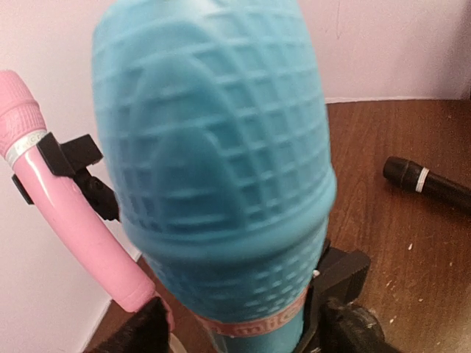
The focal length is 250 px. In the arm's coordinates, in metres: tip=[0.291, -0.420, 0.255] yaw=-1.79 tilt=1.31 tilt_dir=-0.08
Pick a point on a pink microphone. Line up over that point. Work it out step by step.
Pink microphone: pixel (57, 198)
Where the gripper would land: below the image
Offset right in the image ≈ -0.101 m
Offset up in the image ≈ 0.054 m
Image right, in the arm's axes = (cos(yaw), sin(yaw)) = (cos(-1.79), sin(-1.79)) = (-0.217, -0.976)
Image up, in the arm's axes = (-sin(yaw), cos(yaw)) = (0.976, -0.217)
Move = offset right · image right + offset up · image up = -0.101 · (-0.217, -0.976) + 0.054 · (0.976, -0.217) = (0.075, 0.087) m
New position = tip + move = (0.291, -0.420) + (0.075, 0.087) = (0.366, -0.333) m
Length of the move = √(0.075² + 0.087²) = 0.115 m
Already lined up (within 0.02 m)? 0.115 ≥ 0.02, so no
